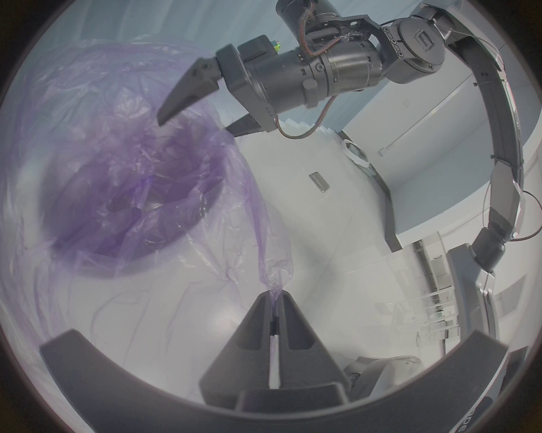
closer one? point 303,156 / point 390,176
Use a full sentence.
Of point 303,156 and point 390,176, nearest the camera position is point 303,156.

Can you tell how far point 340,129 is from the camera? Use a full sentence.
Looking through the camera, point 340,129 is about 1.53 m away.

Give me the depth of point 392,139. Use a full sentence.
The depth of point 392,139 is 1.25 m.

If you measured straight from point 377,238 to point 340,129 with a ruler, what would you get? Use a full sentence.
As the crow flies, point 377,238 to point 340,129 is 1.41 m.

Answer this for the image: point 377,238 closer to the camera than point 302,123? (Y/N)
Y

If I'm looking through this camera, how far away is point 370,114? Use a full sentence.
The photo places point 370,114 at a depth of 1.26 m.

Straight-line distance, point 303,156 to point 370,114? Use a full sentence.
The distance separating point 303,156 and point 370,114 is roughly 1.36 m.

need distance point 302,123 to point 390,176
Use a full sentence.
The Euclidean distance from point 302,123 to point 390,176 measures 1.33 m.

